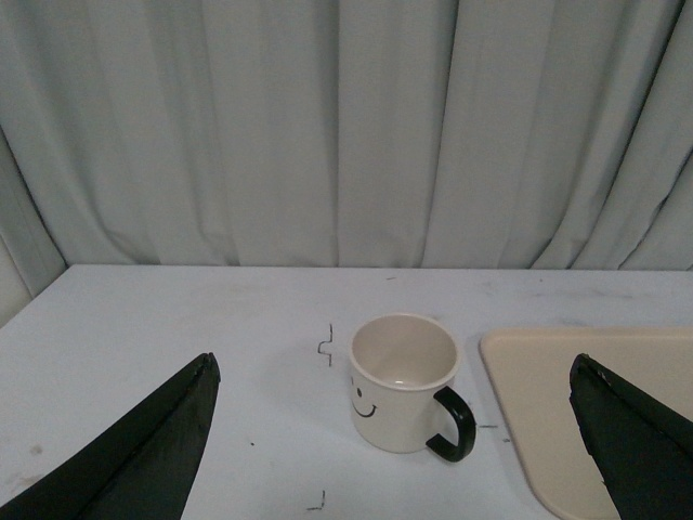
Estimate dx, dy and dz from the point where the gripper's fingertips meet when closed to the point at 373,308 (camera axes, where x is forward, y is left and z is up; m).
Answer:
(0.443, -0.025, -0.031)

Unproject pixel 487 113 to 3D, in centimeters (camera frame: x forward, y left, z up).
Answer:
(47.5, -15.6, 16.9)

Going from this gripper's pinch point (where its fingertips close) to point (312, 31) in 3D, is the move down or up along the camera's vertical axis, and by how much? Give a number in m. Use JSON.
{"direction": "up", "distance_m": 0.263}

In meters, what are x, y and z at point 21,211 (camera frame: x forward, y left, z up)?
(0.545, 0.414, 0.069)

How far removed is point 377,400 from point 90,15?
1.519 ft

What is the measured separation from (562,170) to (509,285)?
6.39 inches

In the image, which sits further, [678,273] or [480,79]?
[678,273]

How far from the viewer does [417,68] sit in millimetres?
454

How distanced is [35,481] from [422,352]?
341 mm

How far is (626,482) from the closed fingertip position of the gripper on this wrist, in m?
0.053

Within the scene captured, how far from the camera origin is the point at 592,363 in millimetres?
94

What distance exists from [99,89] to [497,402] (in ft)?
1.778

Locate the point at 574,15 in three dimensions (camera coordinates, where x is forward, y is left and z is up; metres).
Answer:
(0.433, -0.231, 0.254)

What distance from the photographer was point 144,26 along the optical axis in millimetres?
433

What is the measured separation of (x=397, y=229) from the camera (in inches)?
22.82

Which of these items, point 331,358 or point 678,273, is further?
point 678,273

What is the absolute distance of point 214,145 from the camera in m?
0.516

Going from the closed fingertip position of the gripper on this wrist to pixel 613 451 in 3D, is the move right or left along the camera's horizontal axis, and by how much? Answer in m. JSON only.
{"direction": "right", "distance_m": 0.045}

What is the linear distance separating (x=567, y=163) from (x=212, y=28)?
43.2cm

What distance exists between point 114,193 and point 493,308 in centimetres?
51.1

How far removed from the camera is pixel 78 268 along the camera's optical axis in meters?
0.633

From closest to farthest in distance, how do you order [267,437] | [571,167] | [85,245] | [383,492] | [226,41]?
[383,492] → [267,437] → [226,41] → [571,167] → [85,245]

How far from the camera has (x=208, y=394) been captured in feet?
0.311

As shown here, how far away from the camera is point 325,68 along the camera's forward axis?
0.464 m

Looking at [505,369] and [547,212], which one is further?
[547,212]

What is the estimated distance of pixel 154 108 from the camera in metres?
0.480

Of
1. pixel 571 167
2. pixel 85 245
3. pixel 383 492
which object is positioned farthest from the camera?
pixel 85 245
